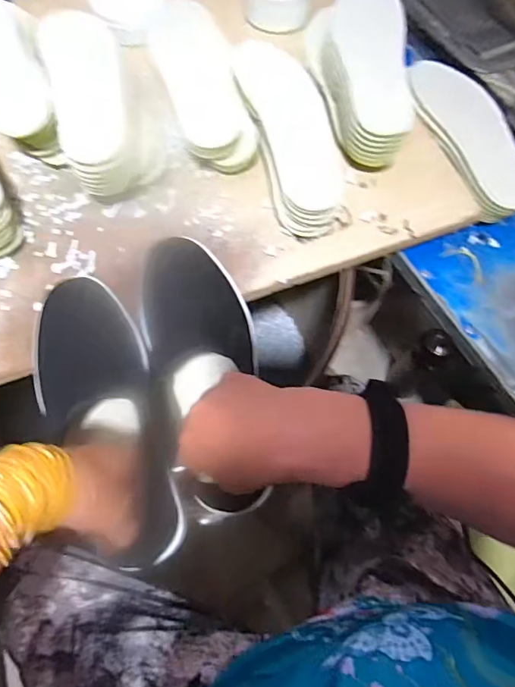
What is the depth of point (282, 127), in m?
0.532
